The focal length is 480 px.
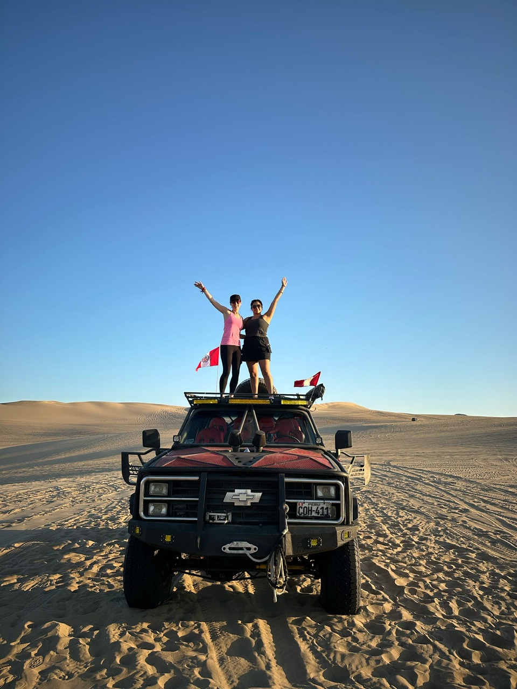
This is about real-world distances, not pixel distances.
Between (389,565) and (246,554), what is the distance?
2.85 metres

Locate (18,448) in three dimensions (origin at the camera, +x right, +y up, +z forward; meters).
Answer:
(-16.20, -7.00, 32.59)

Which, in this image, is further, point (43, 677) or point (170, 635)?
point (170, 635)

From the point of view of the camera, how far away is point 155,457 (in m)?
5.14

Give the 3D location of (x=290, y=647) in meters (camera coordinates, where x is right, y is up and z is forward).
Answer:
(0.25, -2.39, 3.80)

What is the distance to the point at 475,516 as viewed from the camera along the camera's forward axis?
905 cm

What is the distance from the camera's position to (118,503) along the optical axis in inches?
430

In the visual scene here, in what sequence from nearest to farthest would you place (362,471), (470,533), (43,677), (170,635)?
(43,677), (170,635), (362,471), (470,533)

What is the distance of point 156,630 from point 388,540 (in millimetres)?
4315

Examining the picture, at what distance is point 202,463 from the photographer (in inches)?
178

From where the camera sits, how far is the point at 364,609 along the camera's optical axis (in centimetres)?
458

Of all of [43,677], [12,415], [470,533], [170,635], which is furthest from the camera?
[12,415]

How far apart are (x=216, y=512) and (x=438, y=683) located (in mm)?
2041

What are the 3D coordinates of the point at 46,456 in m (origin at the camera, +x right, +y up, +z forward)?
(-12.22, -6.44, 27.83)

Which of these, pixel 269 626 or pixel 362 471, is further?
pixel 362 471

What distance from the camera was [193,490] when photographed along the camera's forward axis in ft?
14.4

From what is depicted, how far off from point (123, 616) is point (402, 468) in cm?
1478

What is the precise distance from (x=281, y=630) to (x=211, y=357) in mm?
10410

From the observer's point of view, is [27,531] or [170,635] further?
[27,531]

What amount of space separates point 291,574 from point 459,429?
1230 inches

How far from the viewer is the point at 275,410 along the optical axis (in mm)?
6059

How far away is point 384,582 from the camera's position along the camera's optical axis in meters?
5.37

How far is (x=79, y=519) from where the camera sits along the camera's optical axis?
29.7 feet
